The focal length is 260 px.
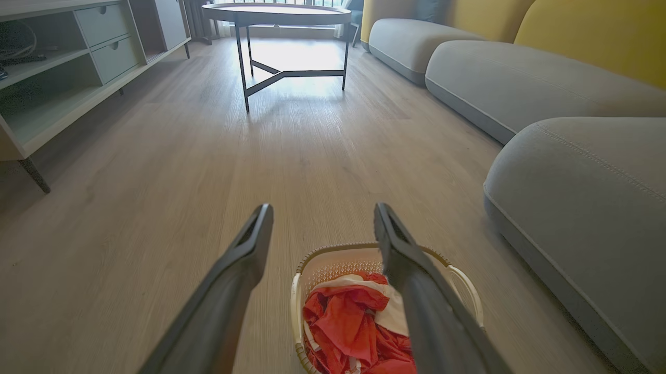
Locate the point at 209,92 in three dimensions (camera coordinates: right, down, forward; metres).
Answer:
(-0.757, -0.541, 1.584)

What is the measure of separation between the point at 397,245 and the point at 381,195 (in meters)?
0.807

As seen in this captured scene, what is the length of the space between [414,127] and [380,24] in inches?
63.09

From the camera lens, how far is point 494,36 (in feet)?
5.712

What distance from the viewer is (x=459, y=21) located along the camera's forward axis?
2062 mm

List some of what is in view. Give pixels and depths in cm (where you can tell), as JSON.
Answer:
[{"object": "grey seat", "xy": [588, 192], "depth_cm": 45.8}, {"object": "round dark-legged table", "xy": [275, 13]}]

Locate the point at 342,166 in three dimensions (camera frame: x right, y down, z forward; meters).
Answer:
(0.048, -0.048, 1.007)

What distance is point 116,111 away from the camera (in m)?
1.308

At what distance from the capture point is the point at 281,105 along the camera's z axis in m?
1.477

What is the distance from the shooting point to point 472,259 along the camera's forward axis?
672 millimetres

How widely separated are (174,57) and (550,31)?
9.226 feet

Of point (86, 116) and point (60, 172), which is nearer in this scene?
point (60, 172)

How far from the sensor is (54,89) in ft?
3.316

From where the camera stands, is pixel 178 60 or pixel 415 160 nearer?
pixel 415 160

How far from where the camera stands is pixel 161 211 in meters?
0.777

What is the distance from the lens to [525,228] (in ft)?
1.932

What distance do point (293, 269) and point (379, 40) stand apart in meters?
2.380

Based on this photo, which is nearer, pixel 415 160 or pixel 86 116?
pixel 415 160
